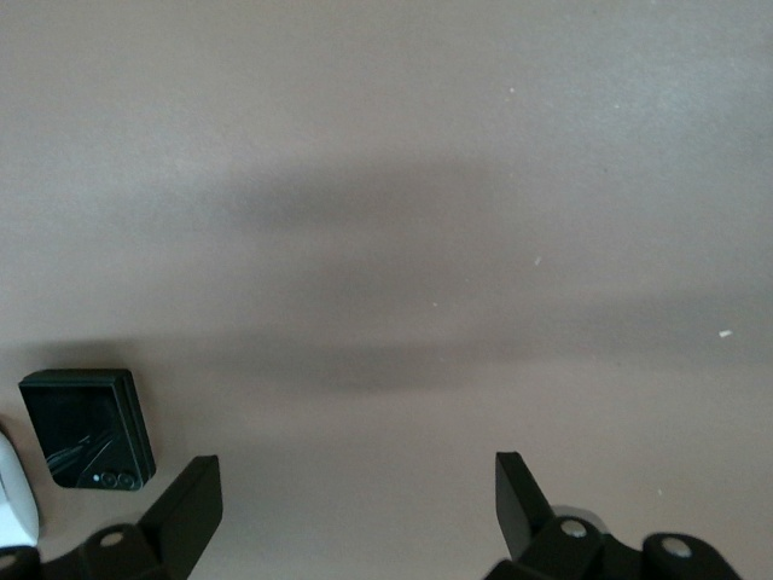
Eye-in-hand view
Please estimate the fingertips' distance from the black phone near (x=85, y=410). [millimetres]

approx 228 millimeters

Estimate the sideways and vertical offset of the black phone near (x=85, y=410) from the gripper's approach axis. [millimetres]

left by 183 millimeters, down by 31 millimeters

